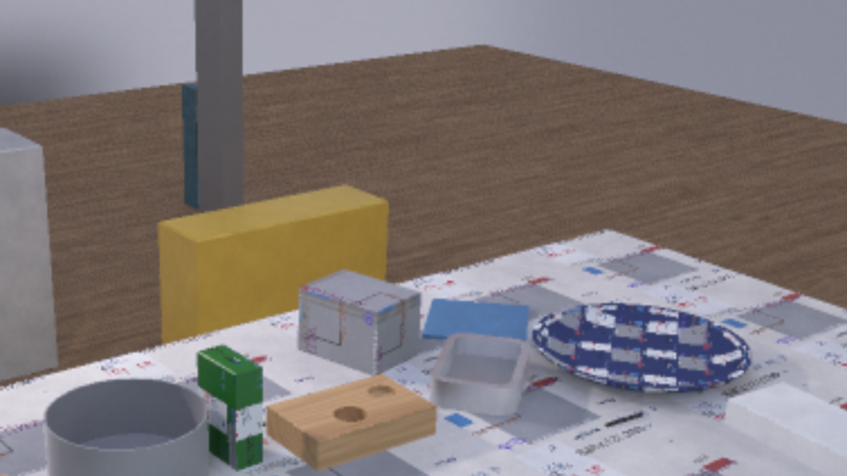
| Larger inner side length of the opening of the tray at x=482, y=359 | 8 centimetres |
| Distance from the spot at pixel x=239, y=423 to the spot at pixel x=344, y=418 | 9 centimetres |
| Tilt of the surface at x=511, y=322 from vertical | 90° |
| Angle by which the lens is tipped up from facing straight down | 72° |
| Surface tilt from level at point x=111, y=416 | 90° |
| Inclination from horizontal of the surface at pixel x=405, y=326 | 90° |
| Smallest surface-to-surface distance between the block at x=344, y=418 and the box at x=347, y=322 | 4 centimetres |
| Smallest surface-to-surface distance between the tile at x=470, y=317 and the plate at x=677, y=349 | 1 centimetre |
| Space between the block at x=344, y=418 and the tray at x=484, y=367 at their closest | 3 centimetres |
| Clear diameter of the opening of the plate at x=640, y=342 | 16 centimetres |
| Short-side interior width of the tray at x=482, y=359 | 5 centimetres |
